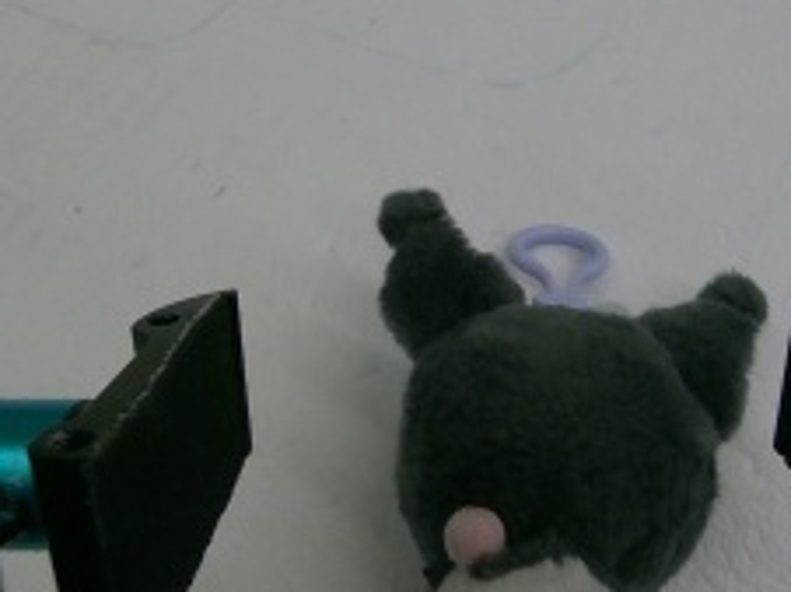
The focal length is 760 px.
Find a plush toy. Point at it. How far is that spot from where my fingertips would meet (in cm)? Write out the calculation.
Where the fingertips would meet: pixel (493, 351), depth ≈ 11.2 cm
Plush toy: pixel (572, 404), depth ≈ 13.4 cm
Forward = object depth − fingertip depth = 13.4 − 11.2 = 2.2 cm
Right of the fingertips ≈ 1.6 cm
Down from the fingertips ≈ 1.1 cm
Total distance = √(forward² + right² + down²) = √(2.2² + 1.6² + 1.1²) = 2.9 cm
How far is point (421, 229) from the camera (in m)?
0.169
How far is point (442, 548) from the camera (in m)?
0.132
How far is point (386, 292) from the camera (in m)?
0.168
